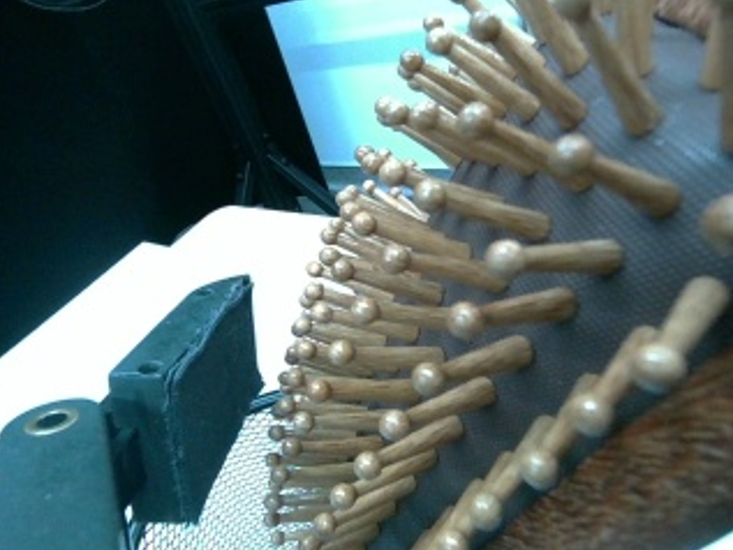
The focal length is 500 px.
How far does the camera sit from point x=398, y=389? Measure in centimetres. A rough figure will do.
6 centimetres
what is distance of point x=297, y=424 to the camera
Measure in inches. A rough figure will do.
3 inches
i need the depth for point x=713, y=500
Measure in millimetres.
38 millimetres
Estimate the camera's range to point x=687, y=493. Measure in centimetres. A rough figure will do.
4 centimetres
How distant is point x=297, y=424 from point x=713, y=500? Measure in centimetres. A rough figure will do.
5 centimetres
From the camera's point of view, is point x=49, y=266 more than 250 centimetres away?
no
